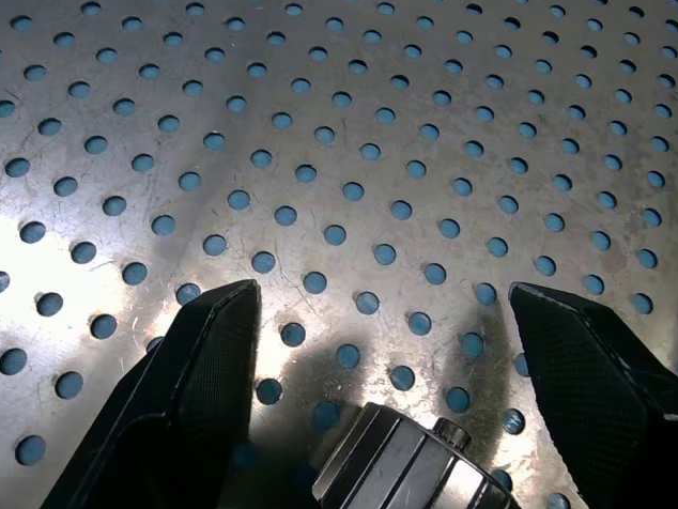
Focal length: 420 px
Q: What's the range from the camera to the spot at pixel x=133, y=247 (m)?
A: About 0.112 m.
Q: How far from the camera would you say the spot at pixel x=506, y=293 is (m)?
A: It's roughly 0.121 m from the lens.
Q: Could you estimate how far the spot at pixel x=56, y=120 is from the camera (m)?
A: Approximately 0.124 m.
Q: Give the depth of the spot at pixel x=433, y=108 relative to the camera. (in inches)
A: The spot at pixel x=433, y=108 sits about 5.6 in away.
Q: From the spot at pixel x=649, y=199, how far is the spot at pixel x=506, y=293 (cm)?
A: Best guess: 6.6 cm.
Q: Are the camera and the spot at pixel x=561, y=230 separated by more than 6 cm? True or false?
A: True.
